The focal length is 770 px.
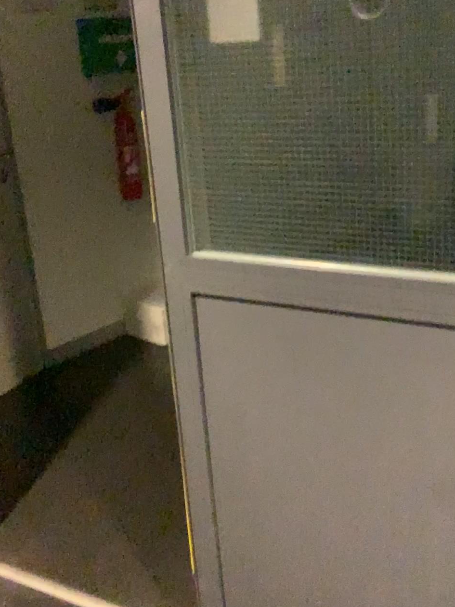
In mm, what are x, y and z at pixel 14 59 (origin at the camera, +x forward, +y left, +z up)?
(3229, 903, 1030)

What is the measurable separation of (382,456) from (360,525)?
0.17 m

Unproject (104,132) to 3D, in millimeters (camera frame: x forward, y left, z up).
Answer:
(3710, 596, 830)

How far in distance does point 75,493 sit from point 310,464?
1.34m

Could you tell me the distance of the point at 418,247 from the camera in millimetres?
1347

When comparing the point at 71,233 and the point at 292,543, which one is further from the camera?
the point at 71,233

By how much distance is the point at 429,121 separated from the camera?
49.4 inches

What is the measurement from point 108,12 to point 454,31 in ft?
8.89

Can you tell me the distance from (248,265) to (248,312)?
100mm

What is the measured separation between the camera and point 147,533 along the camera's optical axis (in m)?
2.46

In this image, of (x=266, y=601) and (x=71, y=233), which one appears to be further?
(x=71, y=233)

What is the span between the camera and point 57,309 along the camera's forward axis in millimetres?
3670

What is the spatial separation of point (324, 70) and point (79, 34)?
2.47 metres

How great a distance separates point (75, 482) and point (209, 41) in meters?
1.83

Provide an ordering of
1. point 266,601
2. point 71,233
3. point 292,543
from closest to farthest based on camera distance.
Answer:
point 292,543 → point 266,601 → point 71,233

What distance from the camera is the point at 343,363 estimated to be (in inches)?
58.3

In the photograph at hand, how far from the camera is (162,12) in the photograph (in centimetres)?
142

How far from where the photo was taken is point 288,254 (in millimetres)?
1480

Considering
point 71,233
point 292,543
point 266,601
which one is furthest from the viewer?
point 71,233

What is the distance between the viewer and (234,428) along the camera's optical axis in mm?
1673

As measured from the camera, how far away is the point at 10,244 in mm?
3401

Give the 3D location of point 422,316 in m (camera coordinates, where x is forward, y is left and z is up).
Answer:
(1.36, -0.34, -0.02)
